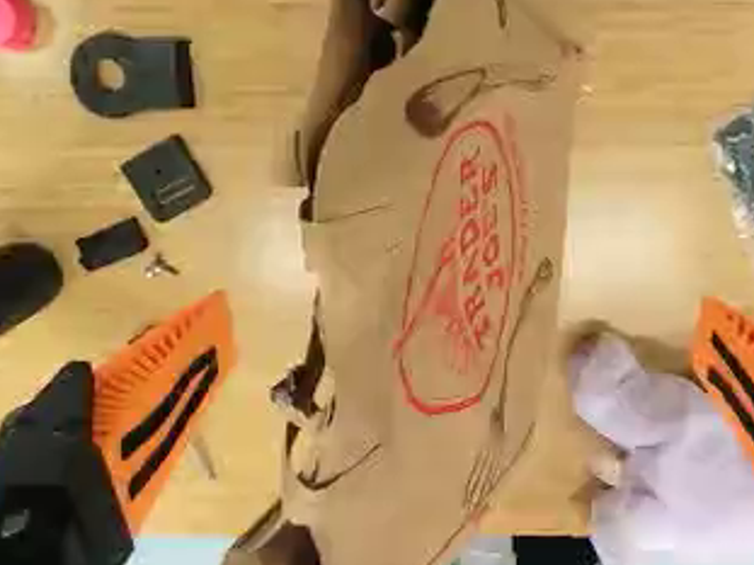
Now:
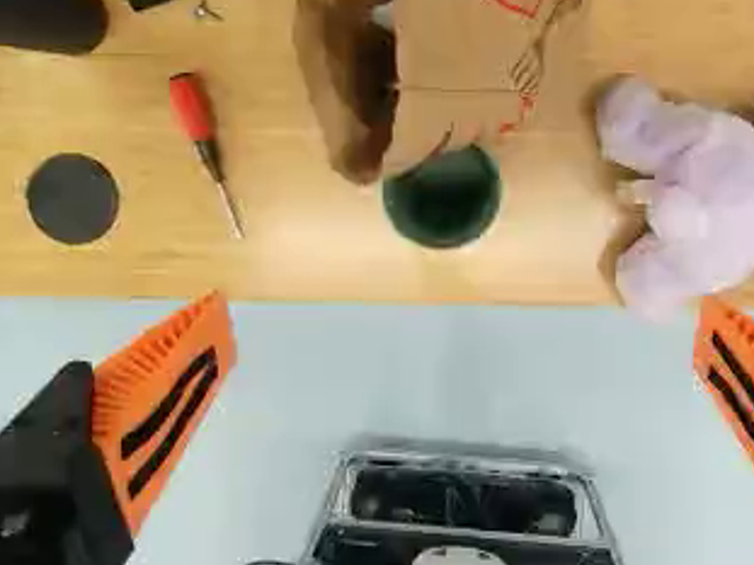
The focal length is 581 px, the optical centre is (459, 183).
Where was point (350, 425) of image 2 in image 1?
hidden
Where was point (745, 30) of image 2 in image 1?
[725, 274]
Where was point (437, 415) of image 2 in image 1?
hidden
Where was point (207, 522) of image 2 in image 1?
out of view
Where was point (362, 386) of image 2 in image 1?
hidden
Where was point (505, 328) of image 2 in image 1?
hidden
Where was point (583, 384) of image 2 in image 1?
hidden
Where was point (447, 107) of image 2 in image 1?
out of view
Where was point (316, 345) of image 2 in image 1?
hidden
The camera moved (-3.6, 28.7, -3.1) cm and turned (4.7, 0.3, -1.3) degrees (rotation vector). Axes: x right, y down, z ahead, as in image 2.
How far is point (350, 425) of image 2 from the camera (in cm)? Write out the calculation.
Same point in image 1: hidden, so can't triangulate
Depth by eye ≈ 130.7 cm
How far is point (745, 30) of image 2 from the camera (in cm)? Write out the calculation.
Same point in image 1: (725, 274)
Lens distortion: small
Corrected for the turn = (725, 274) rotated by (-4.7, -0.3, 1.3) degrees = (723, 329)
Disparity in y = 329 − 30 = 299 px
Pixels from centre = 329 − 183 = 146 px
Depth = (focal length × move down − pixels from centre × move ahead) ÷ disparity = (581 × 28.7 − 146 × (-3.1)) ÷ 299 = (16674.7 − (-452.6)) ÷ 299 = 17127.3 ÷ 299 = 57.3 cm
